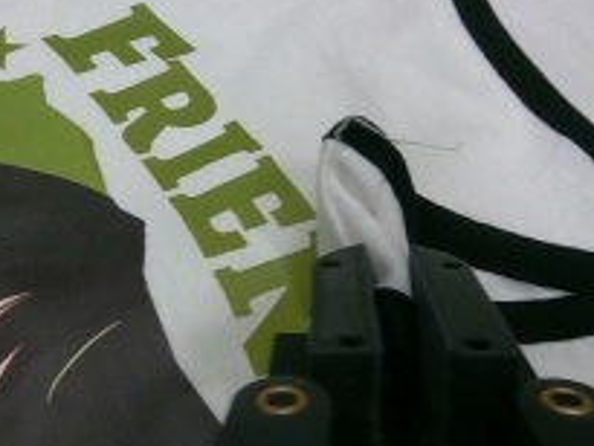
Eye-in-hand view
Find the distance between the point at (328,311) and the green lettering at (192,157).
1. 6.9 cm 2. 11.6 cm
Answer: 1.
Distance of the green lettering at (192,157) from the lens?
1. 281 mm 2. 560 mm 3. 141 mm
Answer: 3.
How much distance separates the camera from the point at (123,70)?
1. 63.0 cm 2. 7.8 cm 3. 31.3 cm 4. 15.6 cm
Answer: 4.
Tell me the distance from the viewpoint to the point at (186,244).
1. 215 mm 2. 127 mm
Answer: 2.
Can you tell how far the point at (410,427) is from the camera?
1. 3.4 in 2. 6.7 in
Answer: 1.
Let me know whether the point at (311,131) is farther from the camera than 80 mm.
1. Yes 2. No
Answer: 1.
